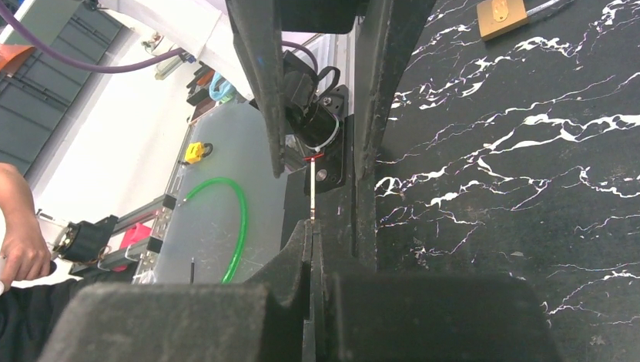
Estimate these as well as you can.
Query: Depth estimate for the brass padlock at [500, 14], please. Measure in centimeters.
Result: 40.2 centimeters.
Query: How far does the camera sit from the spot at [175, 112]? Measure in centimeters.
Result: 120.2 centimeters.
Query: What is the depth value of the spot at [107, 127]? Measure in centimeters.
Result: 201.6 centimeters.
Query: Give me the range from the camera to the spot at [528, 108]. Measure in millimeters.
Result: 340 millimeters.
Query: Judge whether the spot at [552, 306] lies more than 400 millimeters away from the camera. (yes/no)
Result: No.
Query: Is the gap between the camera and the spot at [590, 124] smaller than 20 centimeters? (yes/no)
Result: No.
